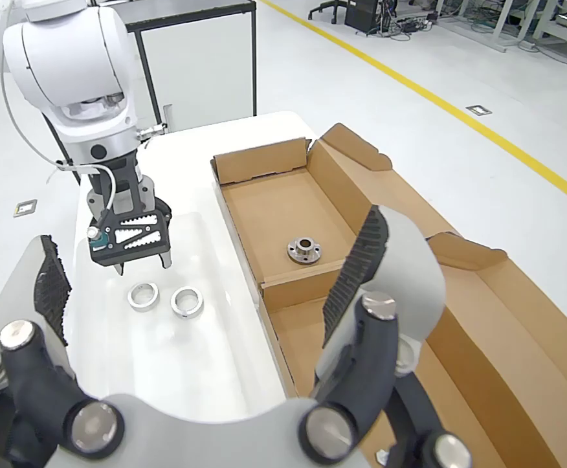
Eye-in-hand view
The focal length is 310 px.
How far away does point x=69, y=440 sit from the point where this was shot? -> 0.052 metres.
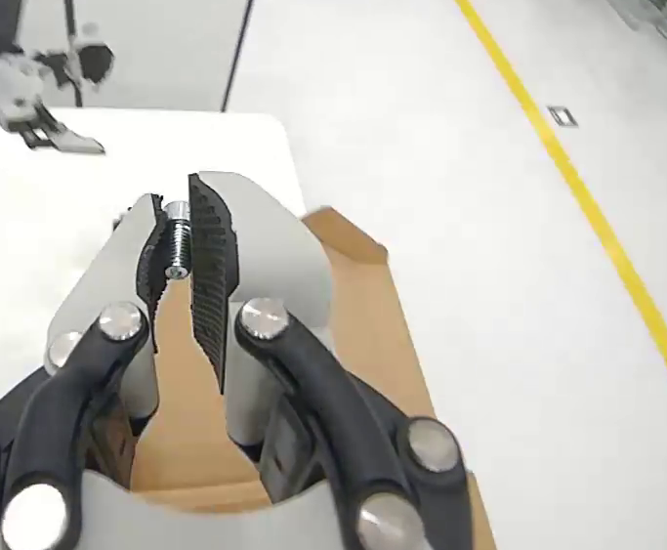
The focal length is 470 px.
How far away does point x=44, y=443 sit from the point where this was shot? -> 0.063 metres.
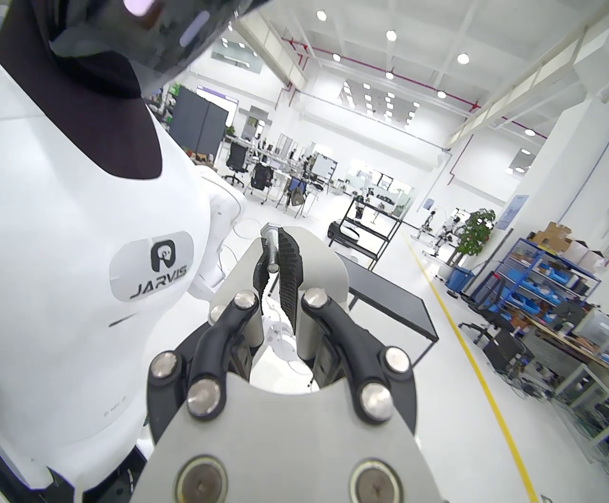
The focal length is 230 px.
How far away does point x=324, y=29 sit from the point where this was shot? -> 5.577 metres.
